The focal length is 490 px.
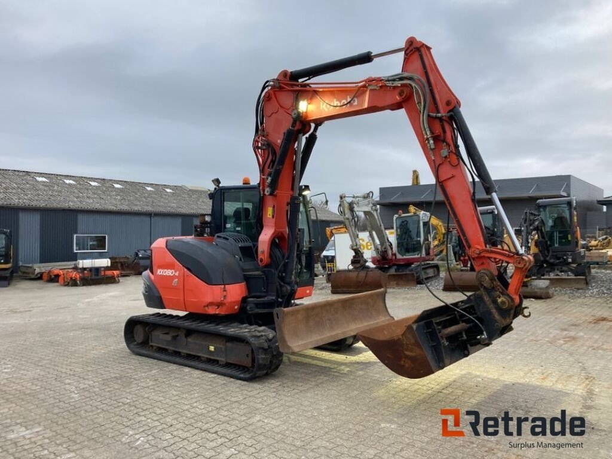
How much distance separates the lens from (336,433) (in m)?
4.17

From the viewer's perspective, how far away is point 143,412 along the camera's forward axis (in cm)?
477

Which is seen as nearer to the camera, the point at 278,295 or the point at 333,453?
the point at 333,453

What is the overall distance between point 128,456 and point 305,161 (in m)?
4.30

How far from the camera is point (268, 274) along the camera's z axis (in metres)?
6.54

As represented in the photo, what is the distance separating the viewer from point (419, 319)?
4.73 m

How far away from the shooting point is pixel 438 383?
5.52m

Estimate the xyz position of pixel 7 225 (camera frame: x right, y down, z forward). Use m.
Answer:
(-12.87, -0.19, 20.92)

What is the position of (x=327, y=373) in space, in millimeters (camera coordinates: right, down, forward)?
(263, 1783, 6020)

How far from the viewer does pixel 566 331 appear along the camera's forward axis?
856cm

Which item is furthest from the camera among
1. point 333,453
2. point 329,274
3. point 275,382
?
point 329,274

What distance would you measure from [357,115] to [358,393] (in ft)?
10.4

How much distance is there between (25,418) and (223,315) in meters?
2.60

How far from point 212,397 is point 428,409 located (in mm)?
2246

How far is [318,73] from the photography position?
6.18 metres

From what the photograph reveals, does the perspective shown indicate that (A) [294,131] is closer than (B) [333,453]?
No

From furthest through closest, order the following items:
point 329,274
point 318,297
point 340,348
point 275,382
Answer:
1. point 329,274
2. point 318,297
3. point 340,348
4. point 275,382

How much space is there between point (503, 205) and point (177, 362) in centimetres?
3156

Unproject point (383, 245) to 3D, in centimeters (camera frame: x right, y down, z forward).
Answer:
(260, 55, 1616)

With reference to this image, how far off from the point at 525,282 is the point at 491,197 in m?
9.59

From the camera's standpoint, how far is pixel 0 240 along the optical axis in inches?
740

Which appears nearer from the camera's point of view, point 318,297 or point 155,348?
point 155,348

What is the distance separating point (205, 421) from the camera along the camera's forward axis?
4.51 metres
